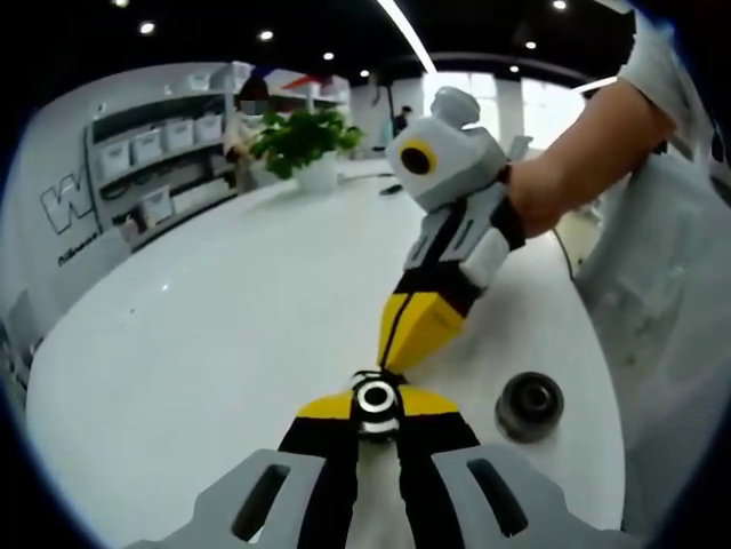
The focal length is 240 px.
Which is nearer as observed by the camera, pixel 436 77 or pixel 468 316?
pixel 468 316

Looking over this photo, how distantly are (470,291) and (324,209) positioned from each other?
0.466 metres

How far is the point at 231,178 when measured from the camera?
2.203 m

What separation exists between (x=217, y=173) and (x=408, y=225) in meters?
2.657

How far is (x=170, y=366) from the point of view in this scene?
0.529ft

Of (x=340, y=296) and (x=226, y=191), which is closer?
(x=340, y=296)

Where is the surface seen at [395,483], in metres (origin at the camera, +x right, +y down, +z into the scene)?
(0.012, 0.102, 0.091)

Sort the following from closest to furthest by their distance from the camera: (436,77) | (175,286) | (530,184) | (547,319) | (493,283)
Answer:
(530,184) < (547,319) < (493,283) < (175,286) < (436,77)

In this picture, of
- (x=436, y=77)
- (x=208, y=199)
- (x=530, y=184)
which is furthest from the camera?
(x=436, y=77)

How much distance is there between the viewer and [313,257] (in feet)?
1.039

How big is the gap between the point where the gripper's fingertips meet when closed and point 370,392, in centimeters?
1.1

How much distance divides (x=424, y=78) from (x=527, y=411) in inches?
207.07

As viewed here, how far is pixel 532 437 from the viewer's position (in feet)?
0.296

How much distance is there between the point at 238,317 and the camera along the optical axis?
220mm

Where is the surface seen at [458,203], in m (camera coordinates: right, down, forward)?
(0.065, -0.059, 0.168)

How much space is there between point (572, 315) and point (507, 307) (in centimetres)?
7.1

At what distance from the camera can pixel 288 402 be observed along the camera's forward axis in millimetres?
139

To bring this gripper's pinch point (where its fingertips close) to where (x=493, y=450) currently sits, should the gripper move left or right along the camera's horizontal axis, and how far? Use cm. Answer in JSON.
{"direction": "right", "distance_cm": 3.3}

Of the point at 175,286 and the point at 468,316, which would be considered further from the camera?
the point at 175,286

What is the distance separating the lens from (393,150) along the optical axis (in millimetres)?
159

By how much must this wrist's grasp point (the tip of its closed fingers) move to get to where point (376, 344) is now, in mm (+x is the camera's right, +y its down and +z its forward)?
(0, -11, 62)

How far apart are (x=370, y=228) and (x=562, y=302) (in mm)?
299

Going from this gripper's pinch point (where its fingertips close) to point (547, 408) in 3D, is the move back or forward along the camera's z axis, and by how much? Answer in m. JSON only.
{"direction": "back", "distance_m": 0.023}

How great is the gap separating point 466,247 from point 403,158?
0.082m

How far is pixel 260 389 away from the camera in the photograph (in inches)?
5.79

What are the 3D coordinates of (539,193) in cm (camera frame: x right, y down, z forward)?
(13.3, -6.9, 14.9)

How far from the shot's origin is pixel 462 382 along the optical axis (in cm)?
14.0
